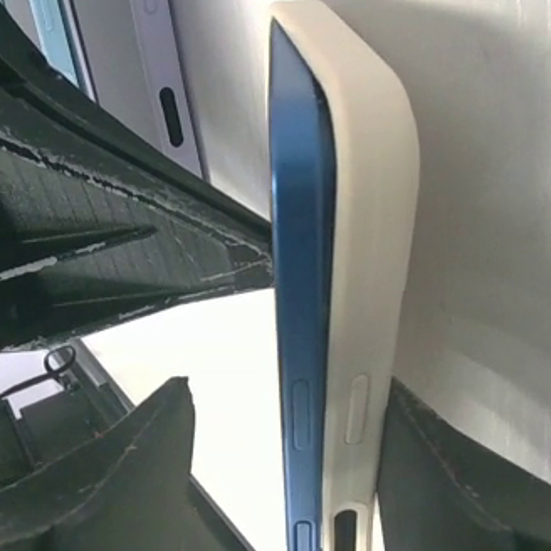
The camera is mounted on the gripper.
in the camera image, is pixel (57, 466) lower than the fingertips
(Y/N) Y
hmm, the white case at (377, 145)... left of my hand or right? right
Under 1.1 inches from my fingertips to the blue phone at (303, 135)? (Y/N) N
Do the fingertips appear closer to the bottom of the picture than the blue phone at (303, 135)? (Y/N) Y
